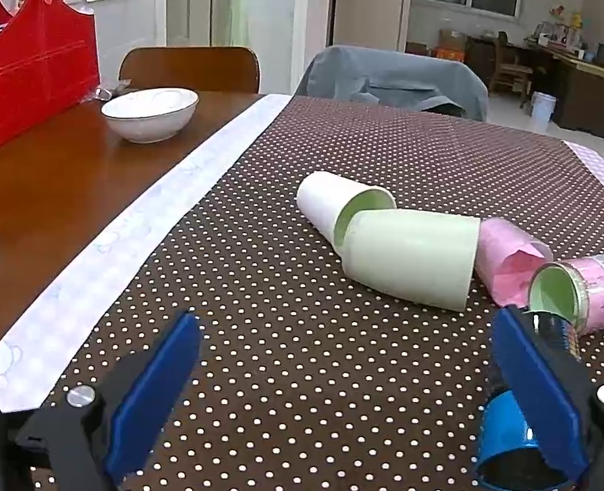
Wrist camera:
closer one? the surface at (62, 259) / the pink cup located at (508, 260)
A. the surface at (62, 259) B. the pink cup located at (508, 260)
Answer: B. the pink cup located at (508, 260)
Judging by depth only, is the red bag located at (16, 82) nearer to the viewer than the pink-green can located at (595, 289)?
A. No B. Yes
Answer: A. No
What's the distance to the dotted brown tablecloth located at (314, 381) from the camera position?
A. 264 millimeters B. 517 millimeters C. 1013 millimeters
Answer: A. 264 millimeters
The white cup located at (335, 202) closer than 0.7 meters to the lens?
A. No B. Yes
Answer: B. Yes
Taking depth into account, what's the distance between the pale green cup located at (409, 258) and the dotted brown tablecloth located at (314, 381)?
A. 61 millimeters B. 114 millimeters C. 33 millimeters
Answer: B. 114 millimeters
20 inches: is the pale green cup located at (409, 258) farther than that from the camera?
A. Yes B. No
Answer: B. No
